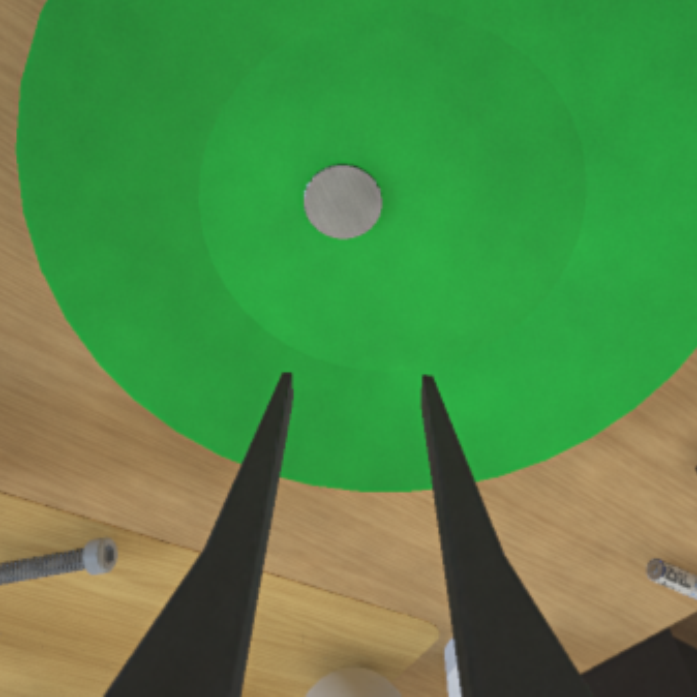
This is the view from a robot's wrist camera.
left-right and up-down from the gripper axis to the plate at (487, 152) = 3.7 cm right, 4.0 cm up.
fingertip offset to the coin = 0.5 cm left, 2.6 cm up, 6.2 cm forward.
the battery vs the point at (451, 331) gripper proximity = The point at (451, 331).
the bolt at (52, 563) L-R distance from jaws = 13.8 cm left.
vertical fingertip jog to the bolt at (52, 563) in wrist frame = 14.6 cm down.
